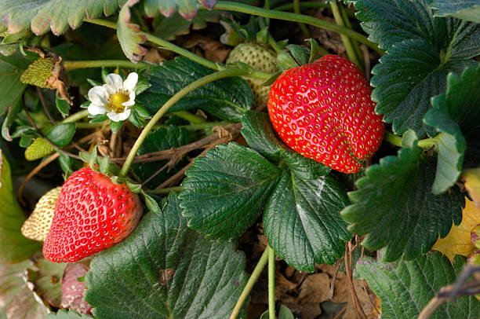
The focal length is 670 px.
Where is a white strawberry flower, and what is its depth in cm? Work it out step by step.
Location: (114, 97)
Edges: (91, 114), (137, 78)
Span in pixels = sqrt((137 - 91)**2 + (114 - 78)**2) = 58 px
Physical span ~ 2.4 cm
Depth = focal length * physical span / span in pixels = 670 * 2.4 / 58 = 27.7 cm
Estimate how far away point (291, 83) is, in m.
0.248
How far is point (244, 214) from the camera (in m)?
0.265
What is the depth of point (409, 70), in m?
0.240
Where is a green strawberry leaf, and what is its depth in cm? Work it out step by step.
Location: (269, 190)
Edges: (194, 162), (350, 236)
Span in pixels = sqrt((350 - 194)**2 + (236 - 162)**2) = 173 px
Physical span ~ 6.8 cm
Depth = focal length * physical span / span in pixels = 670 * 6.8 / 173 = 26.3 cm
